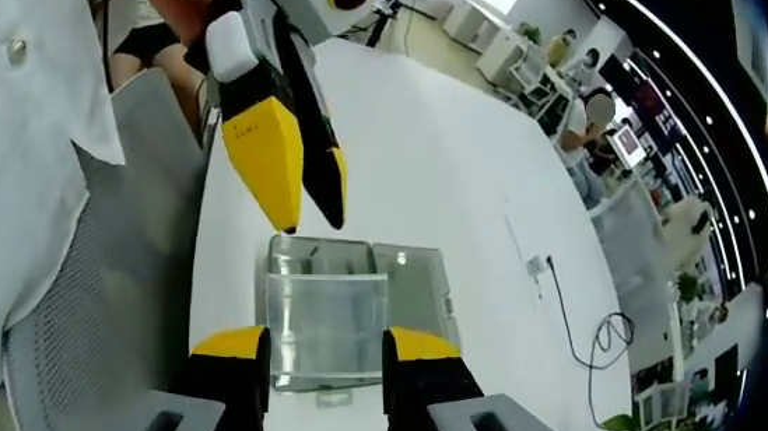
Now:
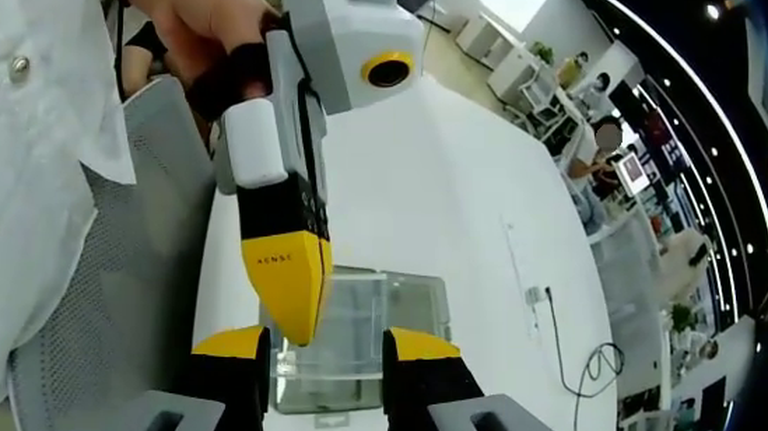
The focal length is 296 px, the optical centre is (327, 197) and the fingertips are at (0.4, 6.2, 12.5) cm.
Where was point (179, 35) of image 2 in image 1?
[170, 3]
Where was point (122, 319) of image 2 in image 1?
[119, 317]
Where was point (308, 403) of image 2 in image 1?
[308, 381]
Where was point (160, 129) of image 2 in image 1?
[147, 116]
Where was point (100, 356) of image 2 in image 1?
[96, 353]
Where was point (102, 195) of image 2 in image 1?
[94, 178]
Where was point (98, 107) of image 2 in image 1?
[88, 90]
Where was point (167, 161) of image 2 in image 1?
[156, 149]
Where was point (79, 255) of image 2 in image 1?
[71, 236]
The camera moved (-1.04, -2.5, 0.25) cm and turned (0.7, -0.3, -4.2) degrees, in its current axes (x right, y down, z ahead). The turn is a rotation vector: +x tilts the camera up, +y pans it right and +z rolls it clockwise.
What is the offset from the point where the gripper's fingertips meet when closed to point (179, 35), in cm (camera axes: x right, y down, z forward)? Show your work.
Match in image 1: (170, 3)
Lens distortion: too large to triangulate
Estimated depth: about 13.8 cm
Right of the camera: about -8.6 cm
Down from the camera: about -9.4 cm
Offset = (right, down, depth) - fingertips = (-8.6, -9.4, 13.8) - (0.4, 6.2, 12.5) = (-9.0, -15.6, 1.3) cm
Would the fingertips close on that exact spot? no
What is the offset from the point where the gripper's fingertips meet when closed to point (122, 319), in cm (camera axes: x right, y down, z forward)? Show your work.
Match in image 1: (119, 317)
Lens distortion: too large to triangulate
Estimated depth: about 19.5 cm
Right of the camera: about -17.8 cm
Down from the camera: about 10.6 cm
Offset = (right, down, depth) - fingertips = (-17.8, 10.6, 19.5) - (0.4, 6.2, 12.5) = (-18.2, 4.4, 7.0) cm
Would the fingertips close on that exact spot? no
